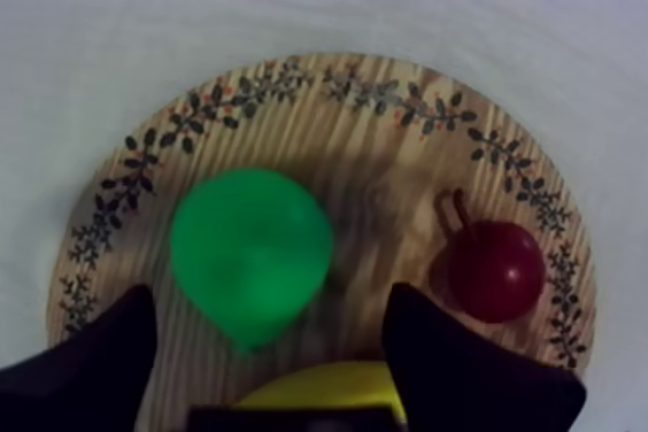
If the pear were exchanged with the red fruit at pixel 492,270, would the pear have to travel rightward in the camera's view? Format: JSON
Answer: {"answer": "yes"}
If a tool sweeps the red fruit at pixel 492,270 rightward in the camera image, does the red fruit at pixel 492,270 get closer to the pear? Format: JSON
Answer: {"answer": "no"}
